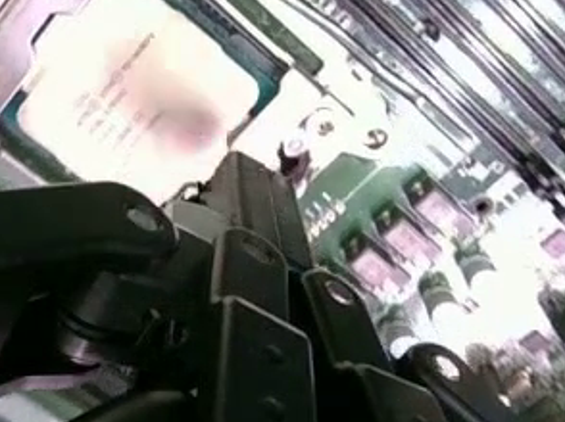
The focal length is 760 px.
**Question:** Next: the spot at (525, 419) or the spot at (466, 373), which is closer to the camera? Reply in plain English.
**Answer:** Between the spot at (525, 419) and the spot at (466, 373), the one that comes first in depth is the spot at (466, 373).

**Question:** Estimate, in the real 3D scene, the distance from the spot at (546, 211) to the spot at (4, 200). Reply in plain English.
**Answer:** Measured point to point, the spot at (546, 211) and the spot at (4, 200) are 137 mm apart.

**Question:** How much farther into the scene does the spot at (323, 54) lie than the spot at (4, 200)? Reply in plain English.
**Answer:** Relative to the spot at (4, 200), the spot at (323, 54) is further back by 72 mm.

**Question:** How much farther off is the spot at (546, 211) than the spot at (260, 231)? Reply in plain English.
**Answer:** Compared with the spot at (260, 231), the spot at (546, 211) is farther from the lens by 55 mm.

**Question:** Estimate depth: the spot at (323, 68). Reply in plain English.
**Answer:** From where the picture was taken, the spot at (323, 68) is about 172 mm away.

